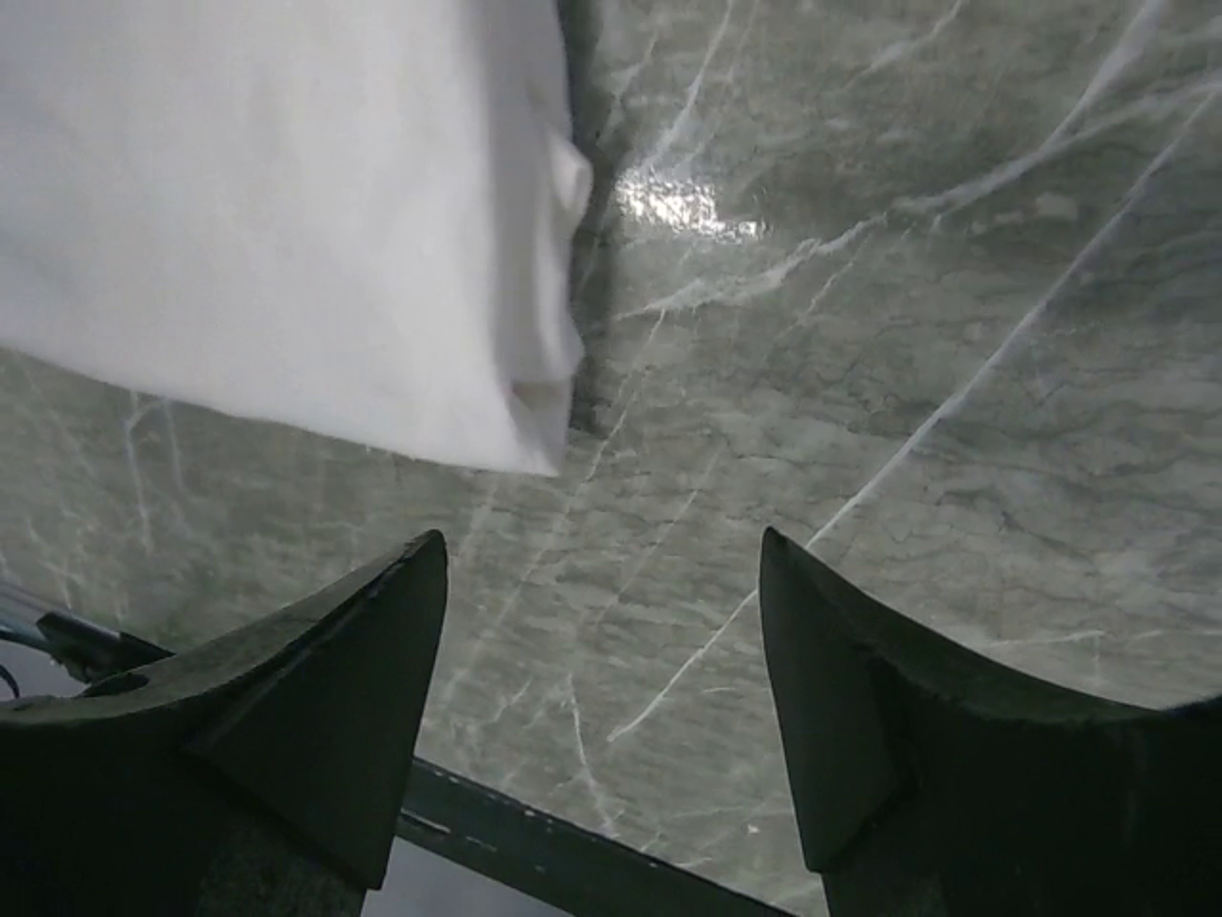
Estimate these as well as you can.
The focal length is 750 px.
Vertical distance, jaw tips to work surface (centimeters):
9.1
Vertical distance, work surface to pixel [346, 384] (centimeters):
4.0
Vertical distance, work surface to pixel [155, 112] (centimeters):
3.1
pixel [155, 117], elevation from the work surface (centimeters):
3.1
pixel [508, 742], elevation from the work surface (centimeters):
0.0
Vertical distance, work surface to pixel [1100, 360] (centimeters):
0.0
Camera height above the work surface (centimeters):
18.9
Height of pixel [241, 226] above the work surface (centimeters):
3.7
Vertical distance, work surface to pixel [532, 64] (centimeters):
1.6
